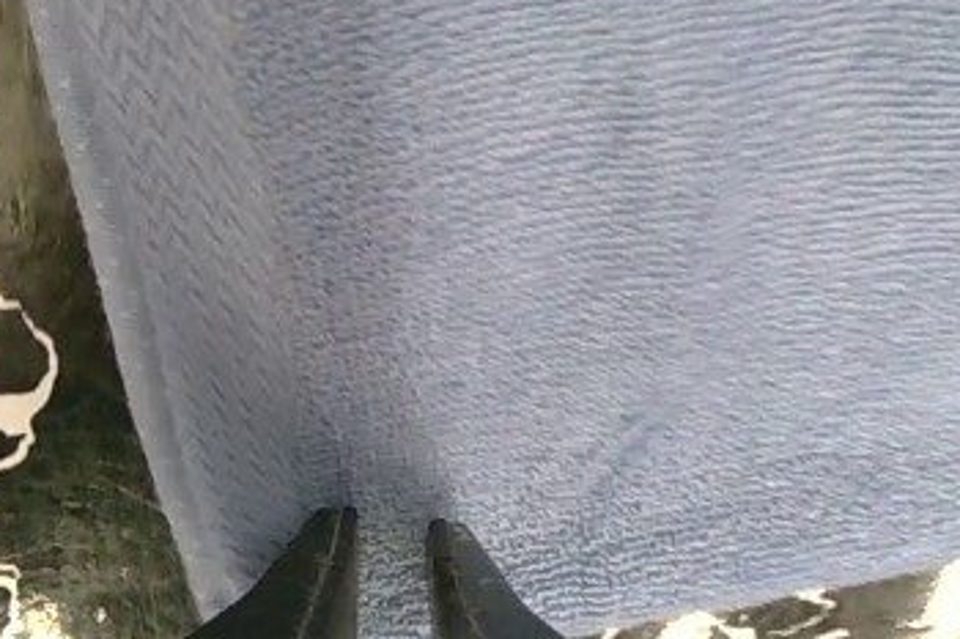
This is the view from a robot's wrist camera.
In this image, the depth of the blue towel at [703, 165] is roughly 14.3 cm.
To center on the blue towel at [703, 165], the arm must translate right.
